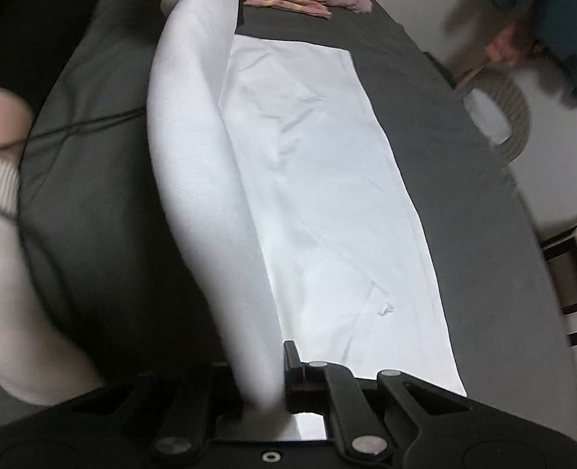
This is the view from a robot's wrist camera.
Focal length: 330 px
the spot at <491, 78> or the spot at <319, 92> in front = the spot at <319, 92>
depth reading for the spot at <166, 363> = 21.0 centimetres
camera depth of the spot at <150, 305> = 22.1 centimetres
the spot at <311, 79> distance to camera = 37.9 centimetres
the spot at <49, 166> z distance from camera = 22.6 centimetres
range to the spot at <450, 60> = 148.2 centimetres
